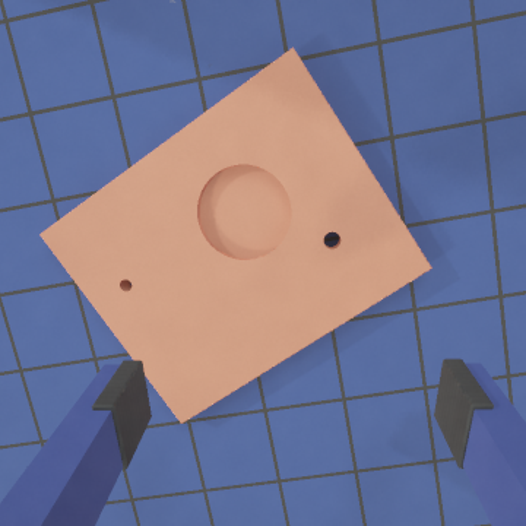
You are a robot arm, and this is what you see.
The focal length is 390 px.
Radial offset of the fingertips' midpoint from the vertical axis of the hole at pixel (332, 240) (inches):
1.8
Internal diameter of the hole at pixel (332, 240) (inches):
0.3
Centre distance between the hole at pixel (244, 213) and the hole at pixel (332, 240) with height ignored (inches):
1.6
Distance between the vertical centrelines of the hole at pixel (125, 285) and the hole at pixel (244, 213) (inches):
2.5
